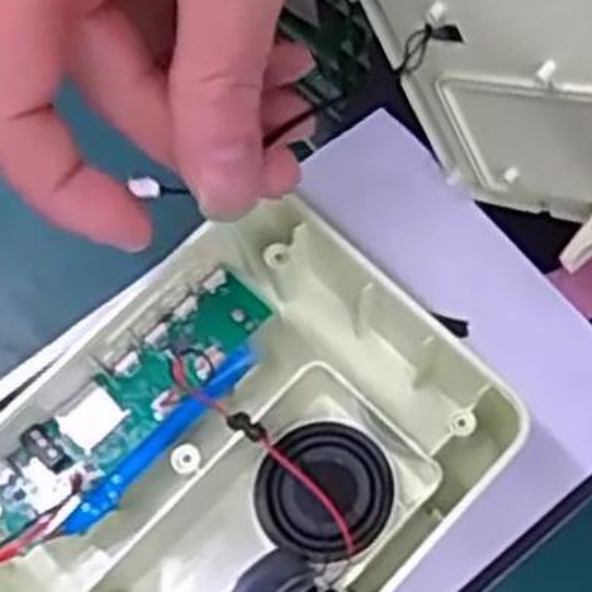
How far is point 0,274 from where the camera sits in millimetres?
356

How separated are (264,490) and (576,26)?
0.156 m

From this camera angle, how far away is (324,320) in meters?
0.344

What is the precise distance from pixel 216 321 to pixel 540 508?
0.110 m

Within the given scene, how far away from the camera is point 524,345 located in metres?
0.343

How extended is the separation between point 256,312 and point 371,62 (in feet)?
0.343

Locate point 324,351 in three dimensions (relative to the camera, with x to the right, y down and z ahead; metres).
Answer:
(0.009, 0.017, 0.342)

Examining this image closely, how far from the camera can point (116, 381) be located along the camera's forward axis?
0.312 m

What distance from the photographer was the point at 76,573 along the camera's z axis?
323 millimetres

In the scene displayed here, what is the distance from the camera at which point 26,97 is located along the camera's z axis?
0.239 meters

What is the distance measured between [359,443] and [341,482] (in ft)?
0.041

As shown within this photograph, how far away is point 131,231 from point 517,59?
0.352 feet

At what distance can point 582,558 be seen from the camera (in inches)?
12.85

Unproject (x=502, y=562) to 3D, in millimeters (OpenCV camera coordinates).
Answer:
(60, 77, 314)

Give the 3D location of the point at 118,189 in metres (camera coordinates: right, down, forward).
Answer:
(-0.041, -0.025, 0.257)

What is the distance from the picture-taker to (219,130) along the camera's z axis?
250 mm

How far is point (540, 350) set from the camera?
341 millimetres
